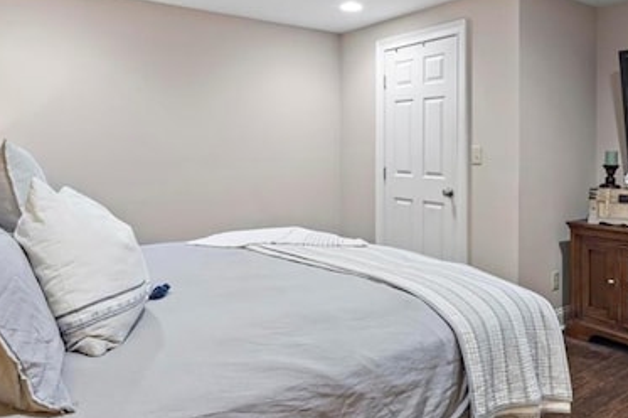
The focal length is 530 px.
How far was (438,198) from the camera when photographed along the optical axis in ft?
12.9

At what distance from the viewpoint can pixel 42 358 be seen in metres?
1.25

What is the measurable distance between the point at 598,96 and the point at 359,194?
207cm

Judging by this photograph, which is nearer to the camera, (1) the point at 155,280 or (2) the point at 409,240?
(1) the point at 155,280

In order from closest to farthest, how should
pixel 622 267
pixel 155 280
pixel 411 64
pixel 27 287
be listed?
pixel 27 287, pixel 155 280, pixel 622 267, pixel 411 64

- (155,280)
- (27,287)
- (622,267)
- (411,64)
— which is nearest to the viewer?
(27,287)

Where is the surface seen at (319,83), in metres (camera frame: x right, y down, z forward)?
(0.05, -1.13, 4.68)

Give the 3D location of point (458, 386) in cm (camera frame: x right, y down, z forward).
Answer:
(46, 55, 172)

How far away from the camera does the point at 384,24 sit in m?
4.24

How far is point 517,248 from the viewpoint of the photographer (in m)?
3.40

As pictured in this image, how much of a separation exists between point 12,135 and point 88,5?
988 millimetres

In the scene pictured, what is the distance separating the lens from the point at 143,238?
13.0 ft

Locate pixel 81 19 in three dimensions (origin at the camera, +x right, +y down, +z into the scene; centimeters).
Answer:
(-156, -128, 354)

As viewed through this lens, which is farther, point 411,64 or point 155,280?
point 411,64

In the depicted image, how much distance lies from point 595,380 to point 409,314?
180 cm

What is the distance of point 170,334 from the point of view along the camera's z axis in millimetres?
1593

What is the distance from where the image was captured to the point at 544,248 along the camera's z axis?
3.56 m

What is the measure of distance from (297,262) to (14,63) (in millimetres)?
2317

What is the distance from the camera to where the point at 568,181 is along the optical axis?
12.0 ft

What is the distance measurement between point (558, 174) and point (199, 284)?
2.63 metres

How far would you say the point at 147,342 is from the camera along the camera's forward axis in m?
1.54

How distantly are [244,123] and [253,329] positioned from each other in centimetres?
293

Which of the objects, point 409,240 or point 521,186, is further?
point 409,240
